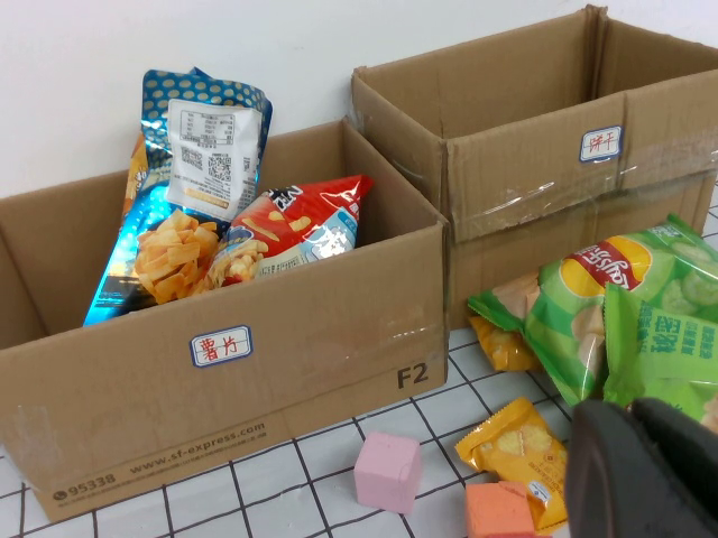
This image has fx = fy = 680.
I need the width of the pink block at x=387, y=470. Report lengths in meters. 0.045
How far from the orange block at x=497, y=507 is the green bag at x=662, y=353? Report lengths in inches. 5.4
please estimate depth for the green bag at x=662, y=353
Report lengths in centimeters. 41.9
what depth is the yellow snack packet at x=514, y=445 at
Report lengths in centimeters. 45.3
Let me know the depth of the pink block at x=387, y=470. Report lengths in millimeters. 442
